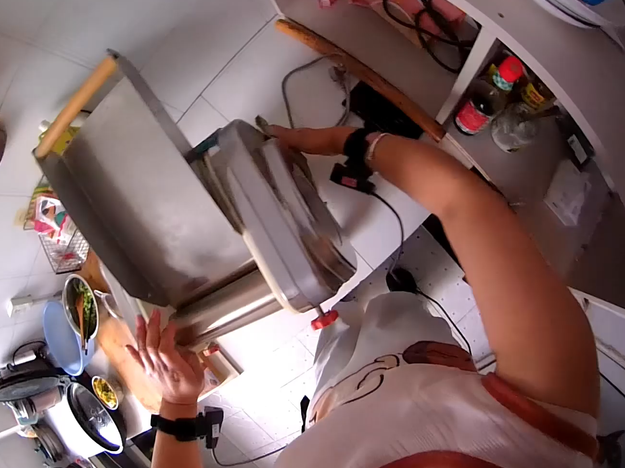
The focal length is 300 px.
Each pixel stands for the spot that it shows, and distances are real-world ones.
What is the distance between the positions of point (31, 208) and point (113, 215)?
0.374 metres

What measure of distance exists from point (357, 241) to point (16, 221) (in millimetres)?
797

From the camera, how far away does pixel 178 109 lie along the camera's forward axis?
0.646 metres

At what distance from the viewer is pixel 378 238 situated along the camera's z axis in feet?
1.959

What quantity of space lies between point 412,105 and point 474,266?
400mm

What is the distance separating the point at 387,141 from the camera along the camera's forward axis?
0.367m

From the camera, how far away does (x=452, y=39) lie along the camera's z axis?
0.490m

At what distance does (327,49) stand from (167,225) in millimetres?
520

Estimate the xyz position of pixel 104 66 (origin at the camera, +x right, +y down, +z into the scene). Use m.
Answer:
(-0.212, -0.180, 0.218)

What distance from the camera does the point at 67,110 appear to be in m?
0.231

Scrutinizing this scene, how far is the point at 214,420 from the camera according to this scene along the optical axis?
0.367 meters

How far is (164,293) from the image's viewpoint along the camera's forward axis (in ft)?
1.241

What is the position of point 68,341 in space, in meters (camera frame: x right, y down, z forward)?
(-0.921, 0.447, 0.803)

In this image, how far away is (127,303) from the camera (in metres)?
0.334

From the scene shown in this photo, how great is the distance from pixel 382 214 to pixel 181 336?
0.440 meters

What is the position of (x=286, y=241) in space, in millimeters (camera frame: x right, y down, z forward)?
(-26, 7, 294)

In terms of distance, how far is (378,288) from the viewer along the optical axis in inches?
49.03
